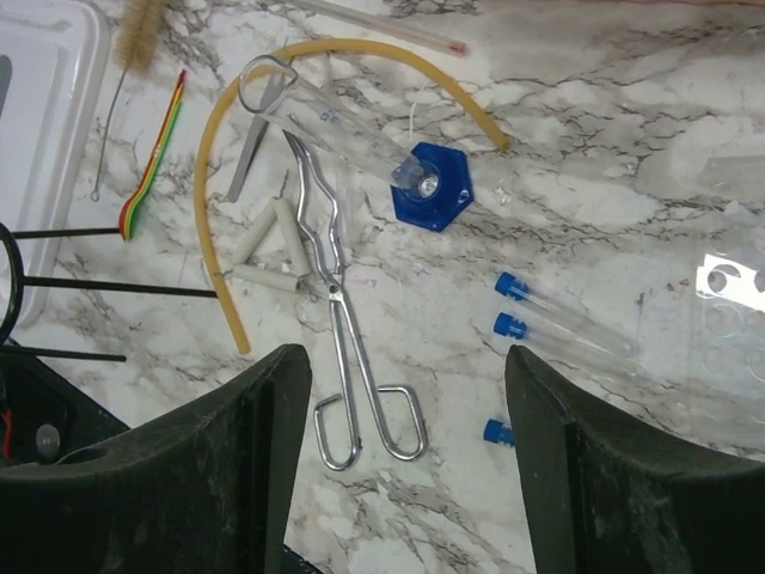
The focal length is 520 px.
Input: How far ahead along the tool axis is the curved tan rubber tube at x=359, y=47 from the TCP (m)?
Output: ~0.269m
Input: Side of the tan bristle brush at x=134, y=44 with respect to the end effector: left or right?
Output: left
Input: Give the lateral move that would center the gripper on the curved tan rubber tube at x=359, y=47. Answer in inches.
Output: left 1.5in
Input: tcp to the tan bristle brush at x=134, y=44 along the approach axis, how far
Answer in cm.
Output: ~35.2cm
